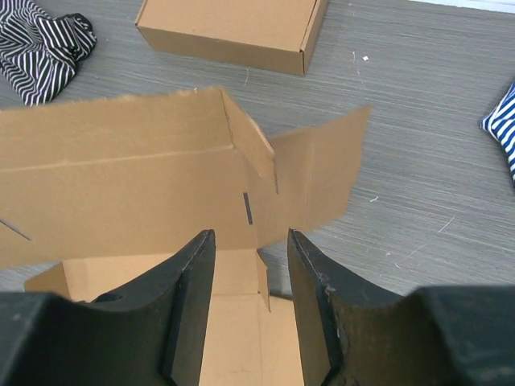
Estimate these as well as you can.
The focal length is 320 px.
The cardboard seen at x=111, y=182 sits 18.6 cm from the gripper's fingertips.
